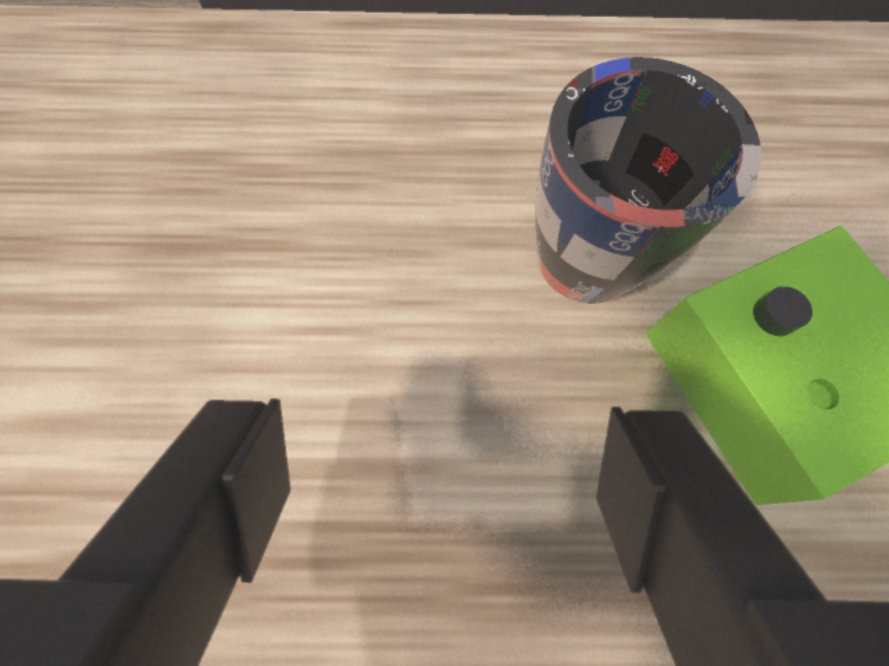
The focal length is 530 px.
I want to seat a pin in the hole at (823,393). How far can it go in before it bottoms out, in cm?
0.3 centimetres
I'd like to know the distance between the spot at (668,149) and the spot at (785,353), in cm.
7.3 centimetres
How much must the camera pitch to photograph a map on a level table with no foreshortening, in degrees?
21 deg
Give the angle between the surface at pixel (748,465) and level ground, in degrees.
90 deg
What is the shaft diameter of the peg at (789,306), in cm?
1.4 centimetres
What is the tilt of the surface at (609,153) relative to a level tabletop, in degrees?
83 deg
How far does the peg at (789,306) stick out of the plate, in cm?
0.7 centimetres
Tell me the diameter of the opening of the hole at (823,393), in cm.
0.9 centimetres
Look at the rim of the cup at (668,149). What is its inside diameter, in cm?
4.7 centimetres
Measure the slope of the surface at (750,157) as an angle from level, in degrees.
1 deg
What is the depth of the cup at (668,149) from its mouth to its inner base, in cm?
6.3 centimetres
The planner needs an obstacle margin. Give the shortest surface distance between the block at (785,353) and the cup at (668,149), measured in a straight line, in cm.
1.1 centimetres
